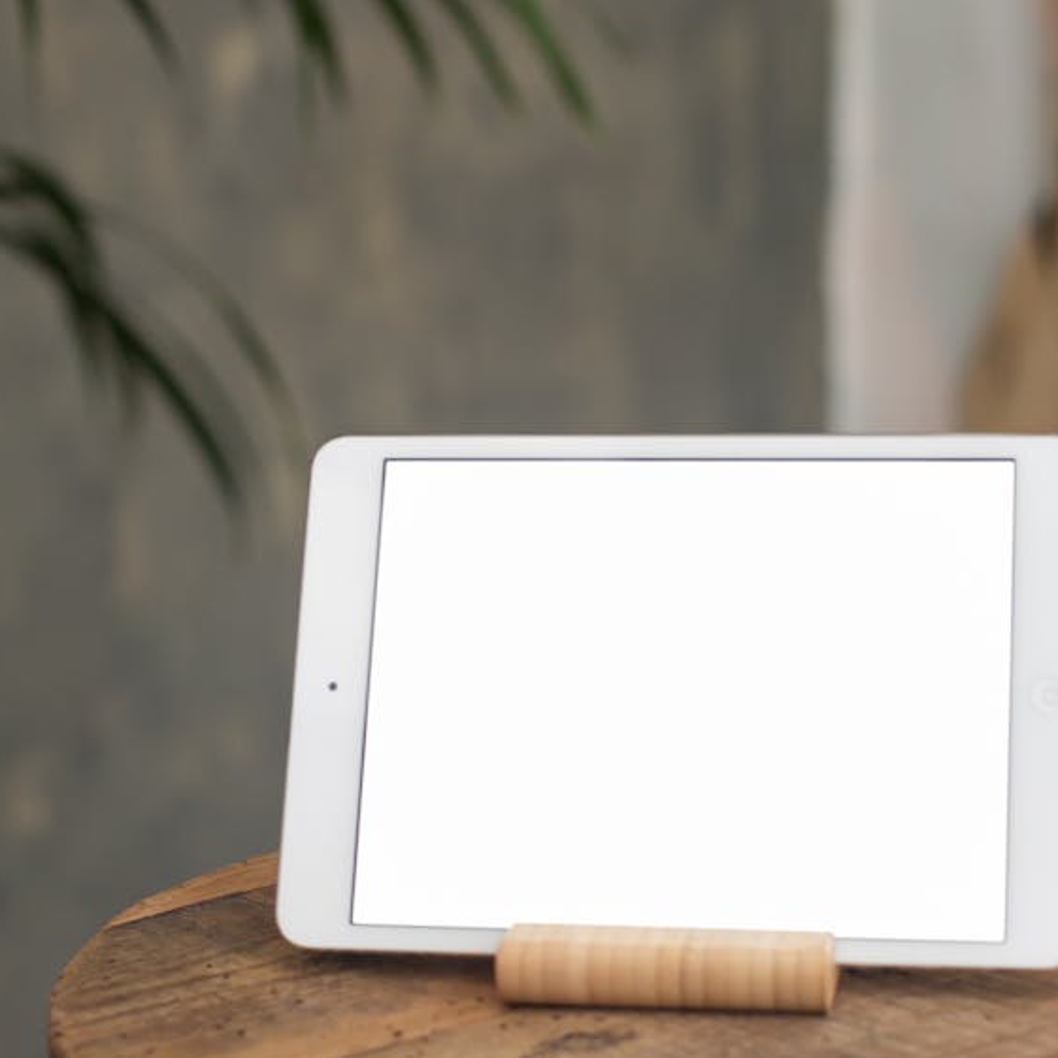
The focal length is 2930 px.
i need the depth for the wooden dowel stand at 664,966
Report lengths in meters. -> Approximately 0.734 m.
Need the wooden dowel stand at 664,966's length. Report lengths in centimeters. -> 8.5 cm.
